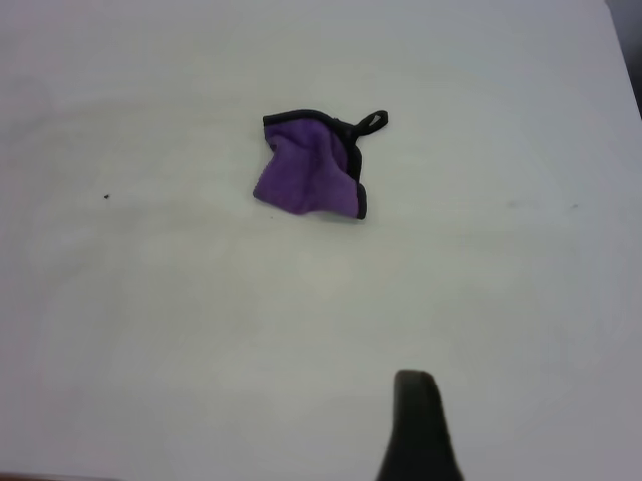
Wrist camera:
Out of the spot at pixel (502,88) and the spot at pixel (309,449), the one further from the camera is the spot at pixel (502,88).
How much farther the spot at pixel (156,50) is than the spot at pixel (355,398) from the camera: 18.9 cm.
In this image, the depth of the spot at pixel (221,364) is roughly 47.9 cm.
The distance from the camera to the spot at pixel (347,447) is 44.9 cm.
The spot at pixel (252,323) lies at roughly 49.7 cm from the camera.
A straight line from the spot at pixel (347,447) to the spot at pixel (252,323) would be 12.3 cm long.
